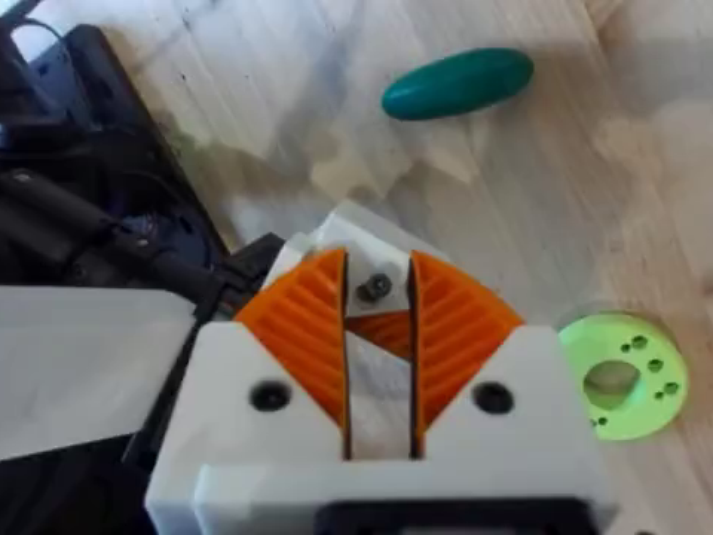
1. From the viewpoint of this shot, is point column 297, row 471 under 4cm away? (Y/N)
N
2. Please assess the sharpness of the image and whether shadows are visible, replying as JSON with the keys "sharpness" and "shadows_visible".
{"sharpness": "somewhat blurry", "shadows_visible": true}
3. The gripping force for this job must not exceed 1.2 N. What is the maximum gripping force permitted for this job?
The maximum permitted gripping force is 1.2 N.
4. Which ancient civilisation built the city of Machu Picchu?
The Inca civilisation
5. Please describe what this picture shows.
A white gripper with orange ribbed fingers is held above a pale wooden surface on which a smooth, elongated teal object and a light green ring-shaped disc are lying, with dark equipment at the left.
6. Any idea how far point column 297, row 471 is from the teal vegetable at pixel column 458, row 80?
26.0cm
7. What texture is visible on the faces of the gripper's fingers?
Parallel raised ridges
